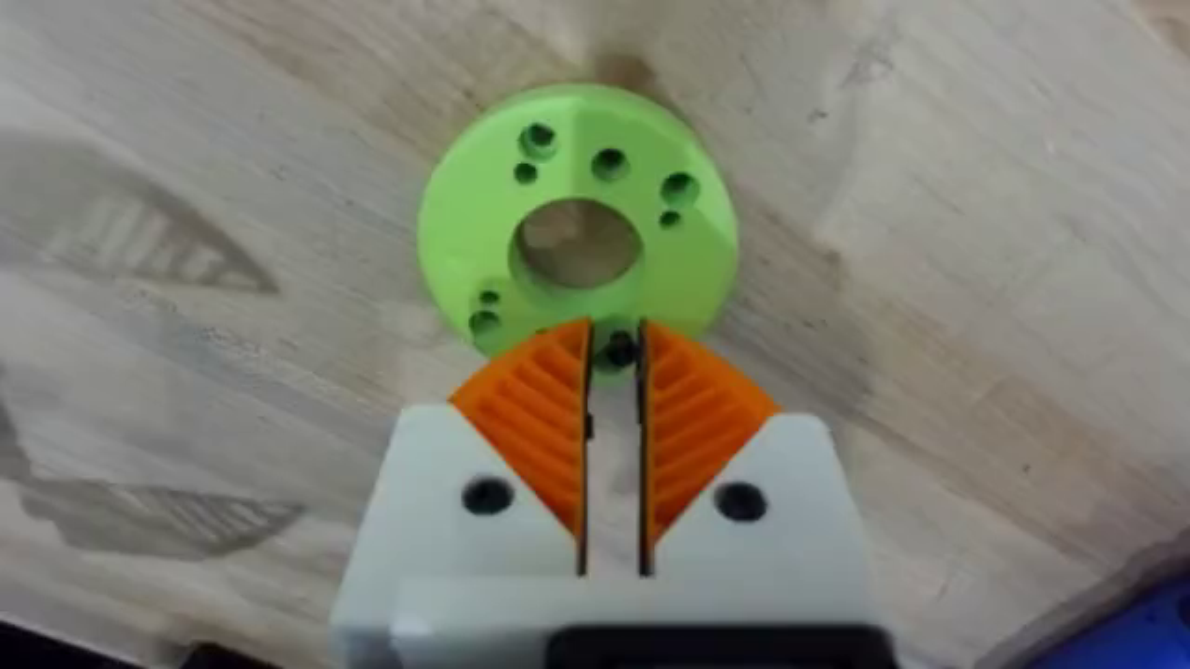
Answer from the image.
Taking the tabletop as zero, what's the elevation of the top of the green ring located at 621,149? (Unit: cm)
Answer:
3.4
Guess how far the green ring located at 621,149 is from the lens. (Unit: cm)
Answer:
15.8
